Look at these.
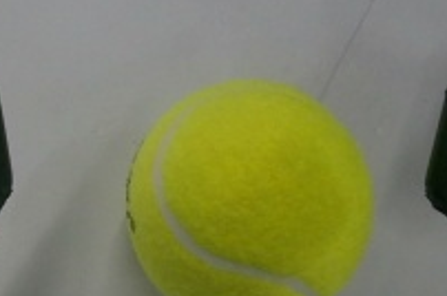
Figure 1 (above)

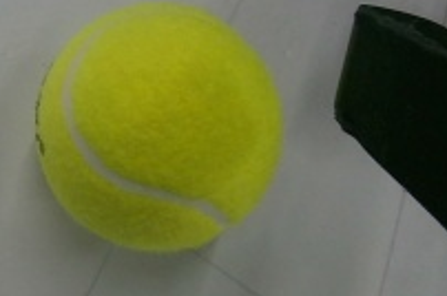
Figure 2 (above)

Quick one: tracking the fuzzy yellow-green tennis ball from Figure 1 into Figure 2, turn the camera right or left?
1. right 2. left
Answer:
2. left
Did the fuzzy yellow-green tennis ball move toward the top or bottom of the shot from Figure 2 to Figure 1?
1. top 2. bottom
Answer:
2. bottom
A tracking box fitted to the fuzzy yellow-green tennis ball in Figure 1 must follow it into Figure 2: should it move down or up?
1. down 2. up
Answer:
2. up
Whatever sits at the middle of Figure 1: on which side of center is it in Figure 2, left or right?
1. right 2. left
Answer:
2. left
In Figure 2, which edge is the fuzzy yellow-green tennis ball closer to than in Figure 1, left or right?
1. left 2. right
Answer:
1. left
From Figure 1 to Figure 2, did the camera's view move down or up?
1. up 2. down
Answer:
2. down
